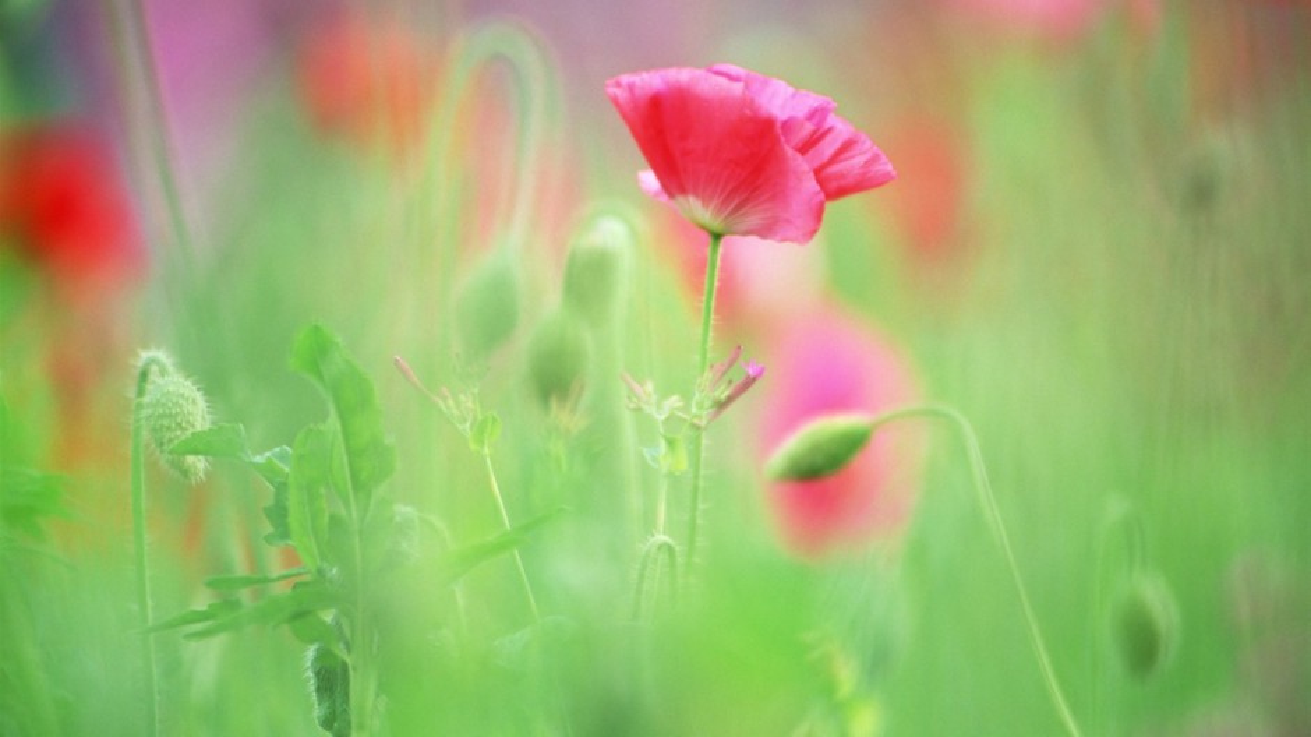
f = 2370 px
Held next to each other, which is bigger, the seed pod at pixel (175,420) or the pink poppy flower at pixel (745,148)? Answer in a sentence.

The pink poppy flower is the larger one.

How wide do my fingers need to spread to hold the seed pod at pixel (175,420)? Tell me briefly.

13 millimeters

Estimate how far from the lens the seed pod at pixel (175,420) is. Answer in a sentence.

That's 458 millimeters.

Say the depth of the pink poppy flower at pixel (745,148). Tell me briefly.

Around 478 millimeters.

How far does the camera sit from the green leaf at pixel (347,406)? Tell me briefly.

Around 415 millimeters.

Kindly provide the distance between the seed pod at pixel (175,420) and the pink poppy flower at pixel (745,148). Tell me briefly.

Best guess: 125 millimeters.

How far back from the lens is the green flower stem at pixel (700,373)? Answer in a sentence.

I'd say 454 millimeters.

